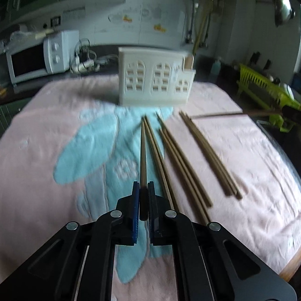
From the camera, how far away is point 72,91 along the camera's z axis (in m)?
0.39

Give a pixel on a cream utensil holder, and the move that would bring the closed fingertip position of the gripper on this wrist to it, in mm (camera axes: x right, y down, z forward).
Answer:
(156, 78), offset (21, -202, 174)

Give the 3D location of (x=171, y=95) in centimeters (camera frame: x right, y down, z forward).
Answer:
(5.6, -14.3, 34.8)

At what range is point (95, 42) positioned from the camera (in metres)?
0.76

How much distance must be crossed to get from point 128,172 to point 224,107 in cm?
41.1

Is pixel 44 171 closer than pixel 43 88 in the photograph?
Yes

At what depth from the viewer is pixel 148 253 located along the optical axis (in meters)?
0.14

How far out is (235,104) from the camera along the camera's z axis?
1.610ft

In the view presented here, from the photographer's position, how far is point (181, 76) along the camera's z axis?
315 millimetres

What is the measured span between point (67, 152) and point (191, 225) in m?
0.23

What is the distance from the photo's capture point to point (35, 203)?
0.481 ft

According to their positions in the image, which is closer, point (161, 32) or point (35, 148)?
point (35, 148)

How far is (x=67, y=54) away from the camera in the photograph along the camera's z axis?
0.55m

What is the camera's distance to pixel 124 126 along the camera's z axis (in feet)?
0.94

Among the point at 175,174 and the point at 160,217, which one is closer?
the point at 160,217

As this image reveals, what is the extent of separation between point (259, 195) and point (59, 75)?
0.93m

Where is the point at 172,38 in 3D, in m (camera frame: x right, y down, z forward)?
(0.178, -0.849, 0.837)

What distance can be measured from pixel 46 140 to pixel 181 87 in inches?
13.50

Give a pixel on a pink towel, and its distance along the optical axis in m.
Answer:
(26, 162), 0.188 m
